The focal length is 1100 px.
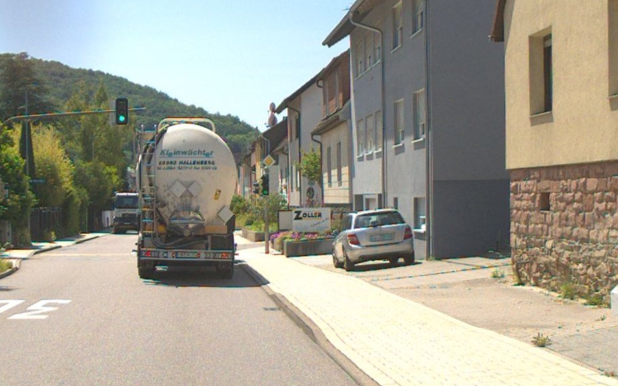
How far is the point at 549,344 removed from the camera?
11832 mm

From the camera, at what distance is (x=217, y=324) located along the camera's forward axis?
16.8 metres

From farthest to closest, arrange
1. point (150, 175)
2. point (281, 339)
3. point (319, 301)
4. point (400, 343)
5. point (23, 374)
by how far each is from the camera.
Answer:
point (150, 175)
point (319, 301)
point (281, 339)
point (400, 343)
point (23, 374)

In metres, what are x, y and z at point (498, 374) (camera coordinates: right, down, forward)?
(1.74, 1.59, 10.28)

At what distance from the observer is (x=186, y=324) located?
16706 mm

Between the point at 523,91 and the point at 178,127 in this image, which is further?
the point at 178,127

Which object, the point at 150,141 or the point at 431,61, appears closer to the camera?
the point at 150,141

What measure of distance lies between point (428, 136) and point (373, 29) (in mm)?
7709

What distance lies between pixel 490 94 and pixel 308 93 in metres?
33.5

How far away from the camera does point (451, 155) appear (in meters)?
28.4

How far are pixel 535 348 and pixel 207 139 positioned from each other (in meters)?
16.2

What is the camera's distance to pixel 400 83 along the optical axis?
32.7m

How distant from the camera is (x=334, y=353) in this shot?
1307cm

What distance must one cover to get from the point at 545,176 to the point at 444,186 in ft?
29.3

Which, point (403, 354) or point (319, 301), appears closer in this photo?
point (403, 354)

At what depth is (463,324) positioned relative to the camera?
14.5 metres

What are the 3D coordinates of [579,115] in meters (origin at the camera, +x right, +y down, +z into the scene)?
(4.19, -1.15, 17.53)

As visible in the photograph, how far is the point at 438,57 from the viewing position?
93.2 feet

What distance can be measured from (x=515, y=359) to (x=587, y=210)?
694cm

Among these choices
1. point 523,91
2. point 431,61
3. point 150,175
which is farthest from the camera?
point 431,61

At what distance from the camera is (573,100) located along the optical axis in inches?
702

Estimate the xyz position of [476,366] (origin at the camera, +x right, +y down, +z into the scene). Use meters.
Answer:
(1.63, 1.62, 10.88)

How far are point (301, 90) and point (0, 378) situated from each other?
51.1 metres
